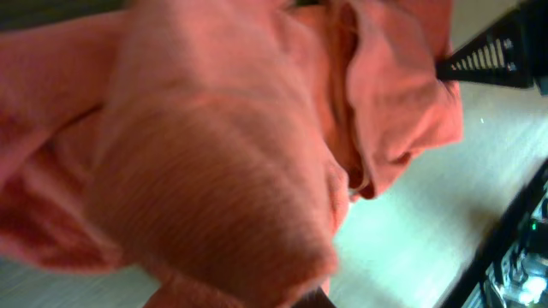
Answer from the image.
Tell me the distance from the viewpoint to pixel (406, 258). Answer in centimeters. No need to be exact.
34 cm from the camera.
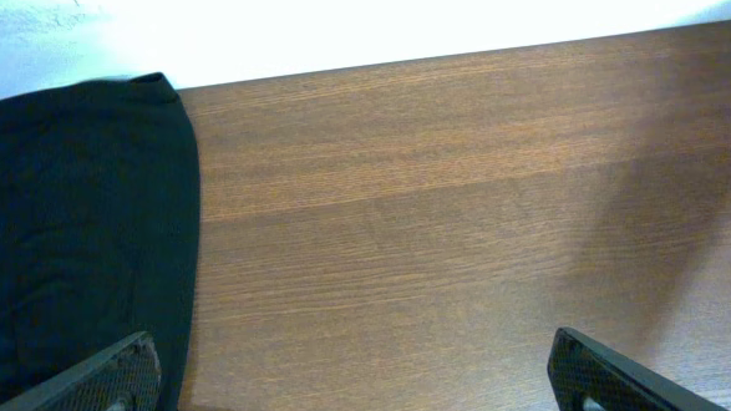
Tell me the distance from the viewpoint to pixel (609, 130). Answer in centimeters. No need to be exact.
45 cm from the camera.
